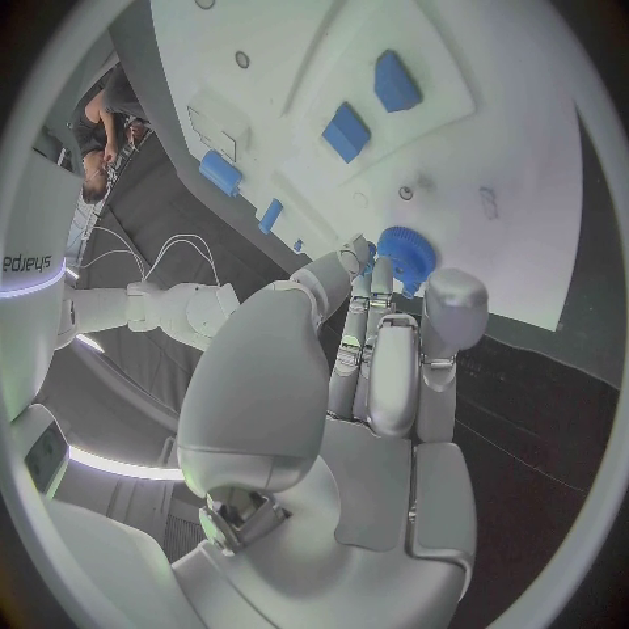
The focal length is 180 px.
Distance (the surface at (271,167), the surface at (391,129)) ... 15 cm
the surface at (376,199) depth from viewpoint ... 13 cm
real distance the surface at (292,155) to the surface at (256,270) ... 102 cm
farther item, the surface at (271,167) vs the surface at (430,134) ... the surface at (271,167)
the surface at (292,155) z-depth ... 14 cm
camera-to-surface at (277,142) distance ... 13 cm
